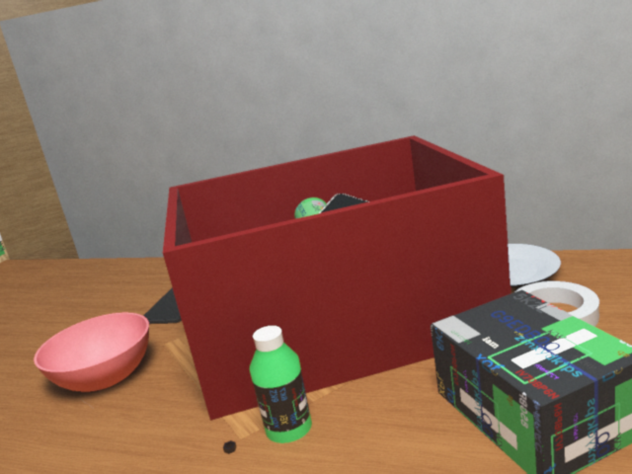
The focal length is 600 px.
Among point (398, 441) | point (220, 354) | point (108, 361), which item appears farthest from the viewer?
point (108, 361)

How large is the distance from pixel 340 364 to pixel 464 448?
7.45 inches

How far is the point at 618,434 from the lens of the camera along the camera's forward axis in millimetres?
553

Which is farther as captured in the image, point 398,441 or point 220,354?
point 220,354

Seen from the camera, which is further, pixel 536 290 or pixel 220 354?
pixel 536 290

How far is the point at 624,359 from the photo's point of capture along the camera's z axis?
1.768 ft

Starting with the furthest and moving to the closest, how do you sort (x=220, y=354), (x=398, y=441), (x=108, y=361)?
(x=108, y=361) > (x=220, y=354) > (x=398, y=441)

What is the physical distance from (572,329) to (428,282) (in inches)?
7.08

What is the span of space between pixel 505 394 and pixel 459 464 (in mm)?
90

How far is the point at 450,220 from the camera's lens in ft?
2.309

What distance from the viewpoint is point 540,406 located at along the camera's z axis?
0.503 m

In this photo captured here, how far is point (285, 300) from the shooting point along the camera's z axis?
693mm

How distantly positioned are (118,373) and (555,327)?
553 millimetres

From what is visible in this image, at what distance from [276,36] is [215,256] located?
74.7cm

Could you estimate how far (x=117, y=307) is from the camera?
42.69 inches

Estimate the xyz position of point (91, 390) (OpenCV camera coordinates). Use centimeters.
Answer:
(-30.1, 20.6, 81.5)

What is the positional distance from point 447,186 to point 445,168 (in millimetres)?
153

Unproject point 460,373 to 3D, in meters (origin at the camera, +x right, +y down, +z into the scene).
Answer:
(0.152, 0.144, 0.624)

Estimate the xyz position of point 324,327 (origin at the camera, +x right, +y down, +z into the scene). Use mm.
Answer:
(10, 108, 714)

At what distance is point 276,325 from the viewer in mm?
700

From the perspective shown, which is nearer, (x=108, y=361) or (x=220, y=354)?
(x=220, y=354)

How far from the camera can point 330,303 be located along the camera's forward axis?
2.314 feet

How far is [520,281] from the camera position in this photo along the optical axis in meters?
0.881
